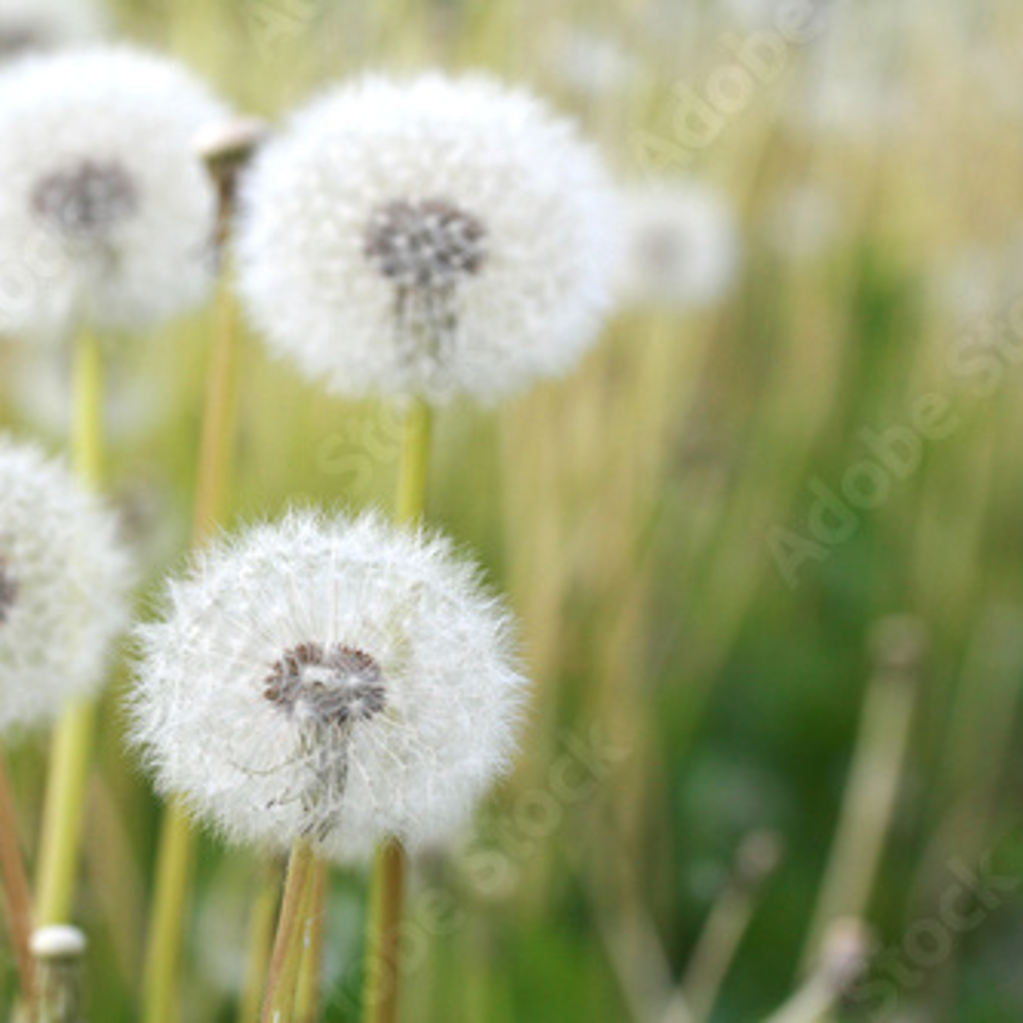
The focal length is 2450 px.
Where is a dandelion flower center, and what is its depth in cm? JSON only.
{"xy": [327, 683], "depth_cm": 28.2}
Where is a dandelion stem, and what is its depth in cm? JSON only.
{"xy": [75, 714], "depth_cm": 37.9}
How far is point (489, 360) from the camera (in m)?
0.364
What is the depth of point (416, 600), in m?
0.289
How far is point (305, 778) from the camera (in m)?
0.282
